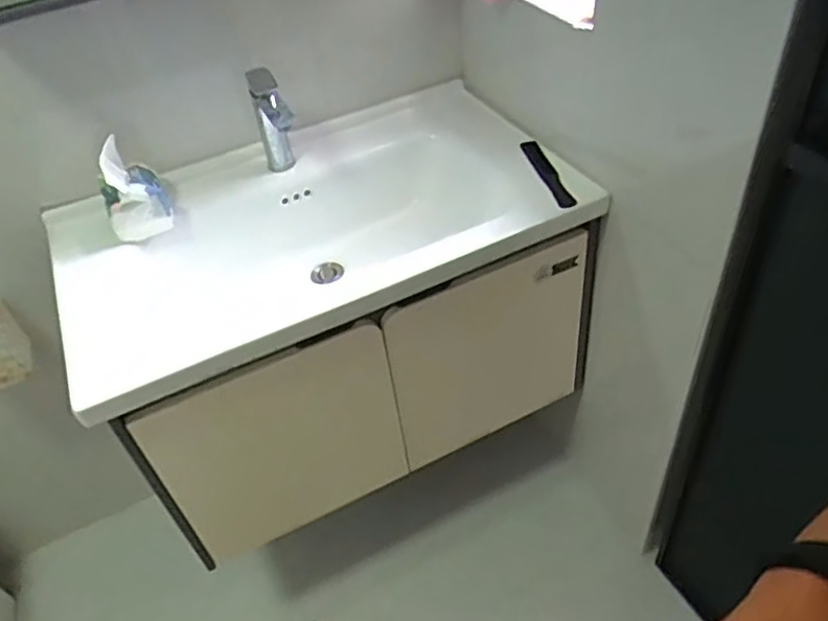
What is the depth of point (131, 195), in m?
1.010
